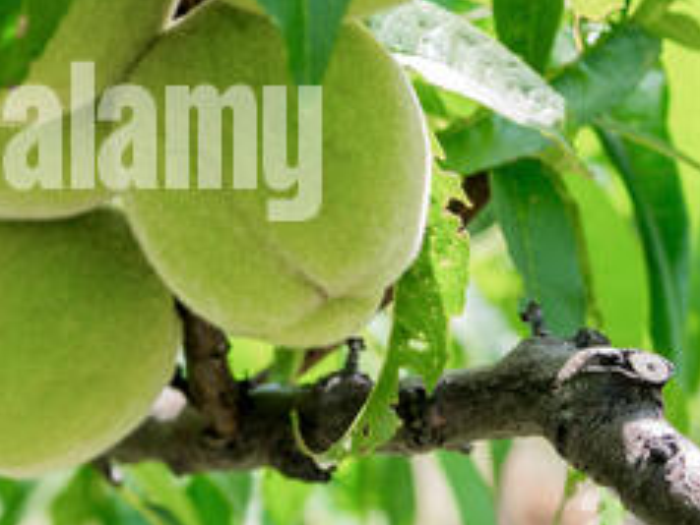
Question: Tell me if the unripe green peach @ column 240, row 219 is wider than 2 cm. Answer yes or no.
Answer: yes

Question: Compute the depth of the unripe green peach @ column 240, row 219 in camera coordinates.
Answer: approximately 34 cm

